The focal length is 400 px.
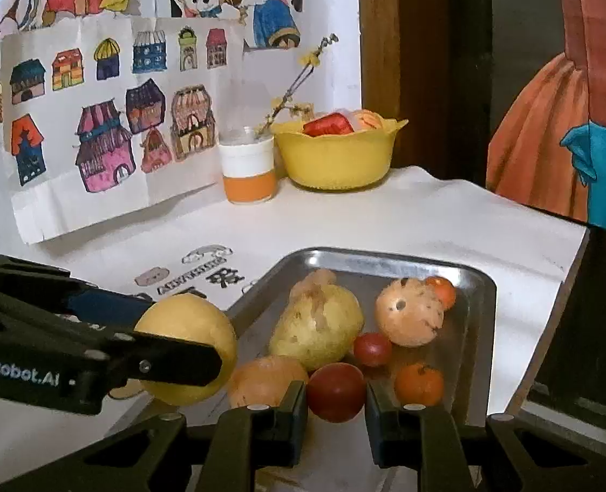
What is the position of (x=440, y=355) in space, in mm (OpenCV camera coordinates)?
(97, 77, 267)

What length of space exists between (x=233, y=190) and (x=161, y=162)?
0.392 feet

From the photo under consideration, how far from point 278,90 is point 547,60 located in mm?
534

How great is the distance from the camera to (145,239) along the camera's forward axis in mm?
509

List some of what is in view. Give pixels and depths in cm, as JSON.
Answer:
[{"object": "white cloth", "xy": [386, 225], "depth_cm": 50.3}, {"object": "jar", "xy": [248, 168], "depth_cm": 57.3}]

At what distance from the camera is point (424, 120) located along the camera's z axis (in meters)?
0.761

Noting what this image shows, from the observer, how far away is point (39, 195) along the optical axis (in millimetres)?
417

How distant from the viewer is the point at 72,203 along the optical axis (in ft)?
1.473

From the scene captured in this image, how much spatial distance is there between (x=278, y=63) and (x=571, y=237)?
53.2 centimetres

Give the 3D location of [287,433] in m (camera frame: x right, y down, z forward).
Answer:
(-0.004, 0.045, 0.091)

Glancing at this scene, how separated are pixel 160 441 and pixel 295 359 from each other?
180 millimetres

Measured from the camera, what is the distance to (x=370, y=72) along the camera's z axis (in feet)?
2.262

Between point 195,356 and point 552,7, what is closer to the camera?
point 195,356

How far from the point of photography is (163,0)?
18.17 inches

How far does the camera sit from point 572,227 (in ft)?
1.543

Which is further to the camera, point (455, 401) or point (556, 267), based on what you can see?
point (556, 267)

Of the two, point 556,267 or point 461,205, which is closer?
point 556,267

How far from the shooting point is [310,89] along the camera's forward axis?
0.719 meters
